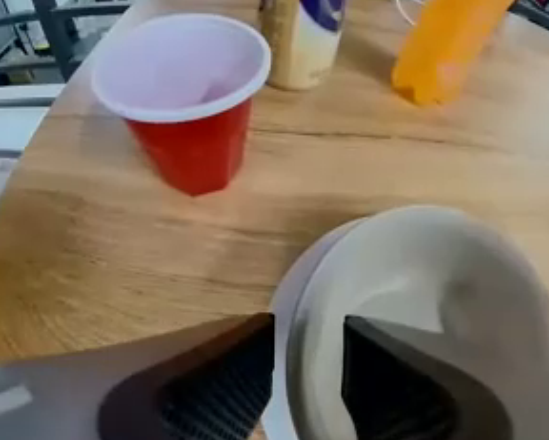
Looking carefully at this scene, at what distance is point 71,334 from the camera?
12.8 centimetres

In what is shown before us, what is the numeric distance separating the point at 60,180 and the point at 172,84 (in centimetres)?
9.8

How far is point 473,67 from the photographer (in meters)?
0.266

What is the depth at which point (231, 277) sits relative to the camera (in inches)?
5.82

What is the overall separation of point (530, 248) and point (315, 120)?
7.42 inches

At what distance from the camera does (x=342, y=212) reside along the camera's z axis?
0.551ft

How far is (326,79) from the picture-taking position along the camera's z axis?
224 millimetres

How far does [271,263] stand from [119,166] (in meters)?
0.113

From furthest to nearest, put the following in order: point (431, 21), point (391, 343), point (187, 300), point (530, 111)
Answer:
point (530, 111) > point (431, 21) > point (187, 300) > point (391, 343)

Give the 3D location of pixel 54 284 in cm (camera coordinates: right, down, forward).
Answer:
(-11.7, 3.7, 13.7)

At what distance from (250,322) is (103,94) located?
0.330 ft

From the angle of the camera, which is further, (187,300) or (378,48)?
(378,48)

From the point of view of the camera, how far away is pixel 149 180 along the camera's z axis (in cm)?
16.9

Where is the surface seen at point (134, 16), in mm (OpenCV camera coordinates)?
(-159, -213, 254)

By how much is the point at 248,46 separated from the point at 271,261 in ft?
0.351

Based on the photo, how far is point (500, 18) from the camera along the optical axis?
0.139 meters

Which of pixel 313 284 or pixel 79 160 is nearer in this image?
pixel 313 284

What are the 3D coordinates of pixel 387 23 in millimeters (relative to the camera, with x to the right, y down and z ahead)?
(138, -244, 290)

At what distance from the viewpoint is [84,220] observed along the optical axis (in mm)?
155

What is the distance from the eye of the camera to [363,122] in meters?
0.203

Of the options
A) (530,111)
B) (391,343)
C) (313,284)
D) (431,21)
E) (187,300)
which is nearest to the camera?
(391,343)

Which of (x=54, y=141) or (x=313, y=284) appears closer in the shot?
(x=313, y=284)

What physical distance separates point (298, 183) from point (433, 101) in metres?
0.157
